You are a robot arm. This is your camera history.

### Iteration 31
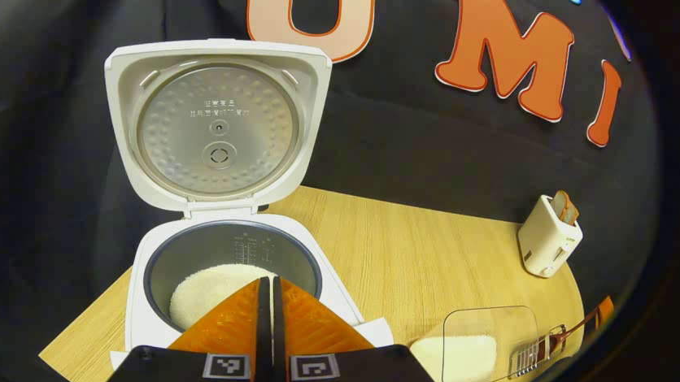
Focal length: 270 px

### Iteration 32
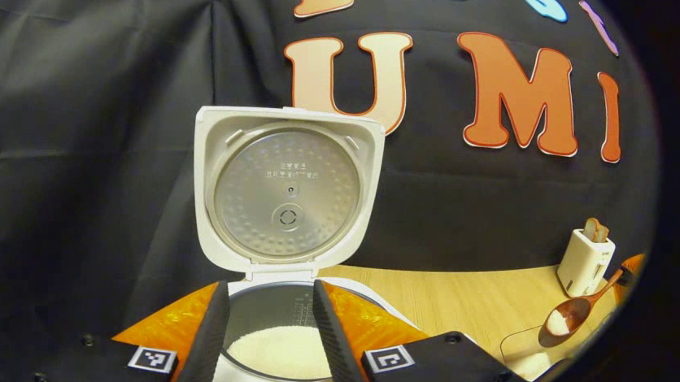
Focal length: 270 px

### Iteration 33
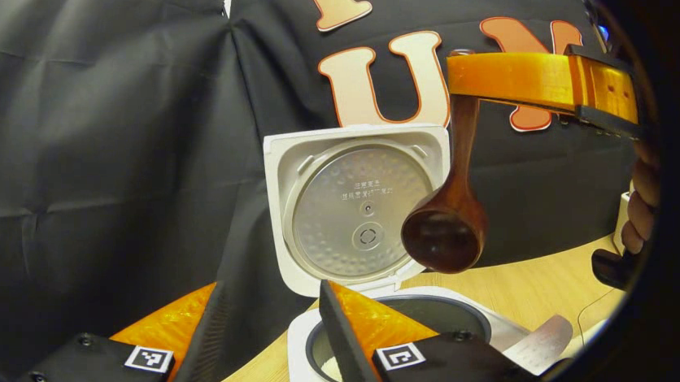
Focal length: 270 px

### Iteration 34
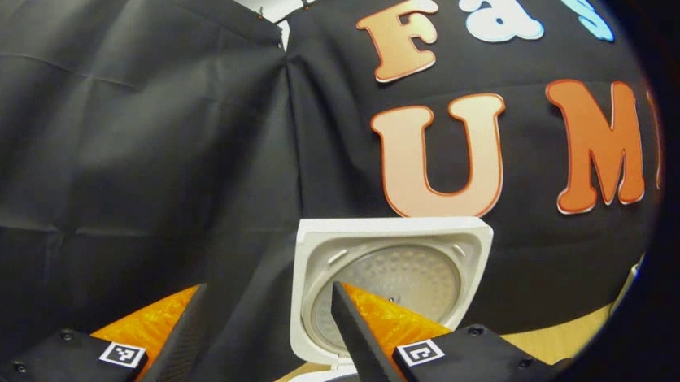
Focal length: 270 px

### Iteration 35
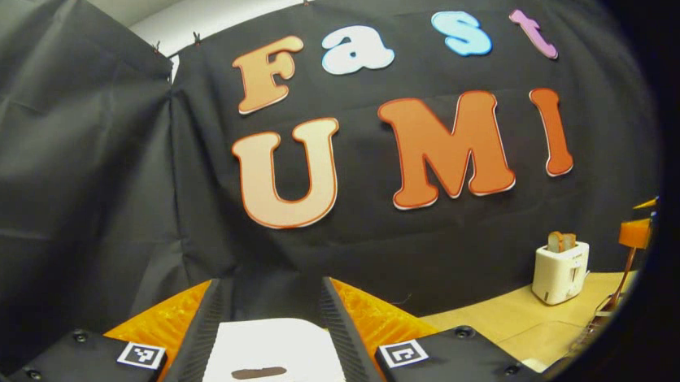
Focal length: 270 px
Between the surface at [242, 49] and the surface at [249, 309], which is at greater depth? the surface at [242, 49]
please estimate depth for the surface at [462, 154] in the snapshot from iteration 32 0.557 meters
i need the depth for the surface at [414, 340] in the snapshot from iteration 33 0.090 meters
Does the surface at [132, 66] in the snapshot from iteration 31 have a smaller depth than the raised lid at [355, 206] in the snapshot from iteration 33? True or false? true
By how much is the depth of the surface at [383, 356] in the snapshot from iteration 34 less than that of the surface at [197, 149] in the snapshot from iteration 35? 0.551 meters
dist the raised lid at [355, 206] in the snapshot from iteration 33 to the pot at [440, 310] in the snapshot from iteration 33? 0.199 meters
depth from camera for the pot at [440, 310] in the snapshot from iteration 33 0.291 meters
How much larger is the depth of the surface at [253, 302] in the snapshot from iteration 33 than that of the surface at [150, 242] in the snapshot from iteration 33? 0.207 meters
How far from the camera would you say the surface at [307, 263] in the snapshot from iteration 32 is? 0.369 meters
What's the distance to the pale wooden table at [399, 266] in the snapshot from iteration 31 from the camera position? 0.515 meters
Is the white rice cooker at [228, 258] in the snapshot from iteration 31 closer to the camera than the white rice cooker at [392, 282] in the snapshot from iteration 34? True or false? false
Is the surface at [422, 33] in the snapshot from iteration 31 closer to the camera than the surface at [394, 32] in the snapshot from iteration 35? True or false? true
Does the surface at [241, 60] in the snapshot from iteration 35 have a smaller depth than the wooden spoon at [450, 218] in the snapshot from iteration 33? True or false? false
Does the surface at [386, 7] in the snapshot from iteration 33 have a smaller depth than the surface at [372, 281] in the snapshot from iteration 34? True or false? false
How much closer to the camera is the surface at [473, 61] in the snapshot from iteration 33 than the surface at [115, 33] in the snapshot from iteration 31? 0.226 meters
